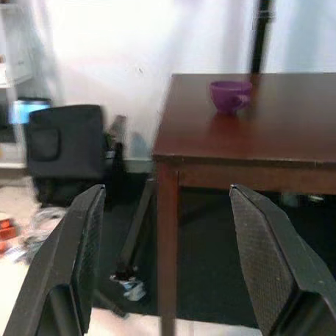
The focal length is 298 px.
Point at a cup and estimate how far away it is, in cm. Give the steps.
Position in the image: (229, 96)
Edge pixels: (211, 98), (250, 98)
Size in pixels = 250 - 211 = 39 px
True size ≈ 7.9 cm
Depth = focal length × true size / size in pixels = 298 × 7.9 / 39 = 60.4 cm
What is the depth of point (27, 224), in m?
1.285
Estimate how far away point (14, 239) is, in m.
1.201
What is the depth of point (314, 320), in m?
0.066
